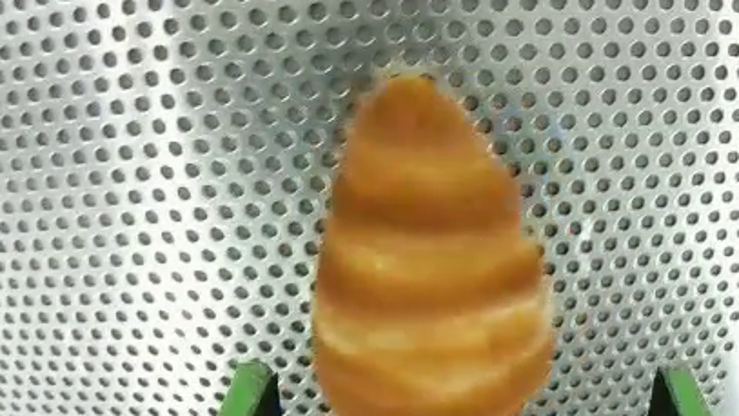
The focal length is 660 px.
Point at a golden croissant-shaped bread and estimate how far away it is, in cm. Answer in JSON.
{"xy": [433, 331], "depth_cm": 15.9}
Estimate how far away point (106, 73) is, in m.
0.165
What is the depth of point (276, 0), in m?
0.164
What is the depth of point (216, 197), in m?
0.184
